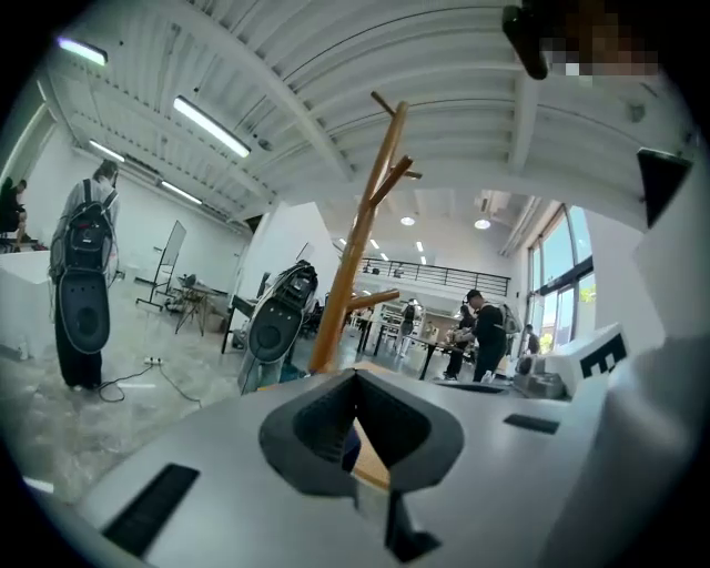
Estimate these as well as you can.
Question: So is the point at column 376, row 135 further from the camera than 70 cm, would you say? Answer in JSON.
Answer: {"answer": true}

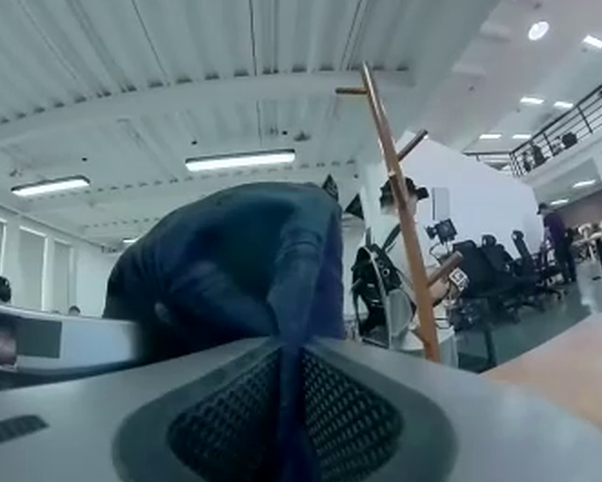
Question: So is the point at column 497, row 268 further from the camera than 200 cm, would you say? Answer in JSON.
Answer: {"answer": true}

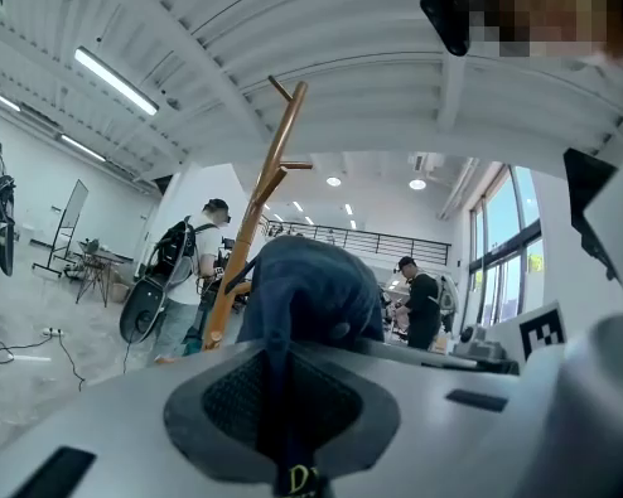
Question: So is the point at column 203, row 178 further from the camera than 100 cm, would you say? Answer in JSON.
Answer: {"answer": true}

